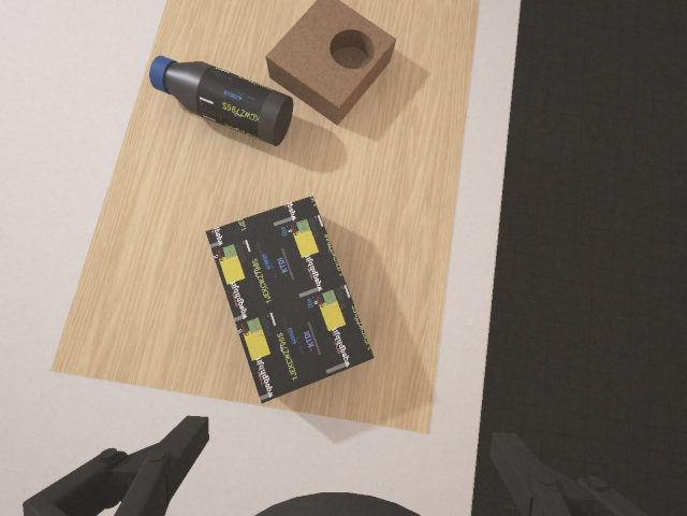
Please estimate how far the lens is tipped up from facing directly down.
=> around 11 degrees
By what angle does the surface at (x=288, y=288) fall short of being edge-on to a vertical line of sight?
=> around 90 degrees
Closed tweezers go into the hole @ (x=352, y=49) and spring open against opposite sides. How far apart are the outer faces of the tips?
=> around 43 millimeters
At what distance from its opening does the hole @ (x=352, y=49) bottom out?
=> around 22 millimeters
